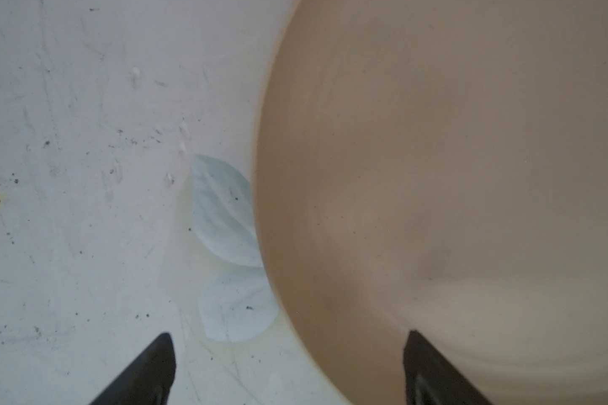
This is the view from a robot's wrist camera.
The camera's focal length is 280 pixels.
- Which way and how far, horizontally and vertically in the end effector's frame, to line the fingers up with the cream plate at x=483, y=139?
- Go 7.5 centimeters right and 5.4 centimeters up.
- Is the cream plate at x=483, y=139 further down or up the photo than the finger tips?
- The cream plate at x=483, y=139 is further up in the photo.
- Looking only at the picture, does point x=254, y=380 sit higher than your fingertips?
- No.
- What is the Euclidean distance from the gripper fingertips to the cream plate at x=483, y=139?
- The gap is 10.2 centimeters.
